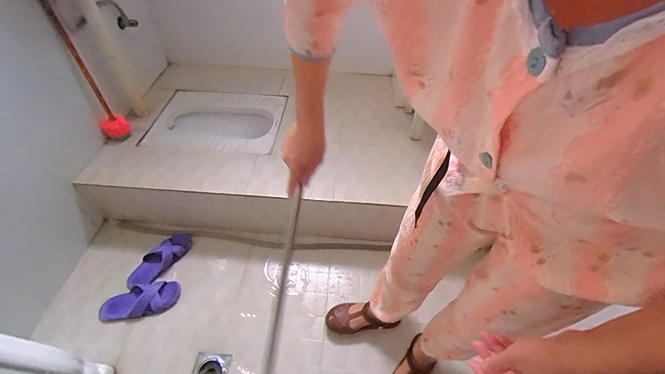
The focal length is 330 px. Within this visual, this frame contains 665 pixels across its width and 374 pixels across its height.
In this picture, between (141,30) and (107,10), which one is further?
(141,30)

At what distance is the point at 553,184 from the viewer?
202 millimetres

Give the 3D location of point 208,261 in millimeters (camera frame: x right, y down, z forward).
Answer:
(-468, 281, 1245)

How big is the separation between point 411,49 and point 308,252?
3.362ft

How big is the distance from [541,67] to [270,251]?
121.9cm

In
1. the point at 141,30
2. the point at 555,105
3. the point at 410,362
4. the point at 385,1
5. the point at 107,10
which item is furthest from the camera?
the point at 141,30

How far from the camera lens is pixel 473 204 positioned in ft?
1.645

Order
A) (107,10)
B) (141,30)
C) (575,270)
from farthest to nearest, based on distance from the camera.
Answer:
(141,30), (107,10), (575,270)

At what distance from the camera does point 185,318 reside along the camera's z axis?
1.092 meters

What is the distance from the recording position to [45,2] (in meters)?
1.058

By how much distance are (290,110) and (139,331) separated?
0.991 meters

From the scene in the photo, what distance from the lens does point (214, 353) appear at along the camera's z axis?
3.350ft

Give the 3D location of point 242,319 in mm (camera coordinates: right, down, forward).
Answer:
(-298, 442, 1092)

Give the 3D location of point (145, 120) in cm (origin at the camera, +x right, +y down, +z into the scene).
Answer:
(-79.4, -28.2, 139.8)

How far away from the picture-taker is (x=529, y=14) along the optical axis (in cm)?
15.4

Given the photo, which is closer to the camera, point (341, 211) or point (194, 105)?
point (341, 211)

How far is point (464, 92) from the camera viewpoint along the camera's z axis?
22.3cm

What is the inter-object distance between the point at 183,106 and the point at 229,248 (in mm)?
699

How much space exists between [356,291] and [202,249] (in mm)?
622

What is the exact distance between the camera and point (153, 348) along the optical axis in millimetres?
1022

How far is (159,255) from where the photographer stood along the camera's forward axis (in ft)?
3.979

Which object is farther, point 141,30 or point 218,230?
point 141,30

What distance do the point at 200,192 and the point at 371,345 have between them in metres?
0.764
